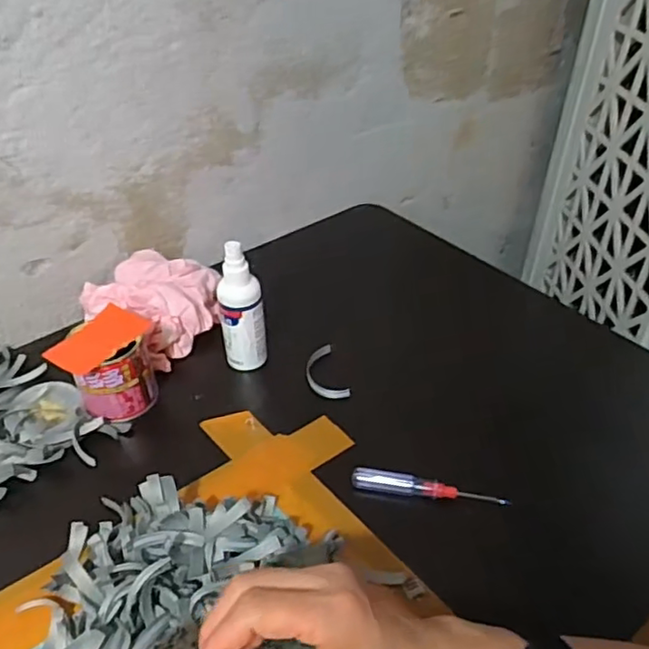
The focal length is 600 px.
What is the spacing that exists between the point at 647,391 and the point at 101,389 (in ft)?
1.785

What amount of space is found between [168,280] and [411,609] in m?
0.379

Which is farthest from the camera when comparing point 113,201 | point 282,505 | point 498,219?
point 498,219

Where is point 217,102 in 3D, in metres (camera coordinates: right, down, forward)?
(-0.111, -0.225, 0.641)

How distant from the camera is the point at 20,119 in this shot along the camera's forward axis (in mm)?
530

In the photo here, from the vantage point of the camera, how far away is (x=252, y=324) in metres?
0.555

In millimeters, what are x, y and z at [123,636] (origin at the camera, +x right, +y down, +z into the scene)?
(-125, 195, 360)

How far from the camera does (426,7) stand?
766 mm

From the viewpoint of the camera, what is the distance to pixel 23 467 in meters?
0.481

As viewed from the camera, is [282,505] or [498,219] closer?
[282,505]

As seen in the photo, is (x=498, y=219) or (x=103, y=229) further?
(x=498, y=219)

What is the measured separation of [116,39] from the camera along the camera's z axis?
55.5 cm

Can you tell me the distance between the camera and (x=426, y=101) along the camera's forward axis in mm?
858

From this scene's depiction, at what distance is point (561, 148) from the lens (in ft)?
3.073

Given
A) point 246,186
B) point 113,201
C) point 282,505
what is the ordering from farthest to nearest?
point 246,186 > point 113,201 > point 282,505

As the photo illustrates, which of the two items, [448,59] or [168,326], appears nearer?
[168,326]

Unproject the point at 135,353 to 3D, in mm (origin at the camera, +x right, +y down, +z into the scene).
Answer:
(-160, 26, 509)

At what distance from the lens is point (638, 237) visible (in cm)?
76.6

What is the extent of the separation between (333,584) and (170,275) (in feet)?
1.339

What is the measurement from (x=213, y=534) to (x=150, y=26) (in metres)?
0.450

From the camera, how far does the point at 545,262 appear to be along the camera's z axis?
3.294 feet

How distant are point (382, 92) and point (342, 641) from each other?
684 millimetres

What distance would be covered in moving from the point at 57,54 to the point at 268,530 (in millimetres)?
429
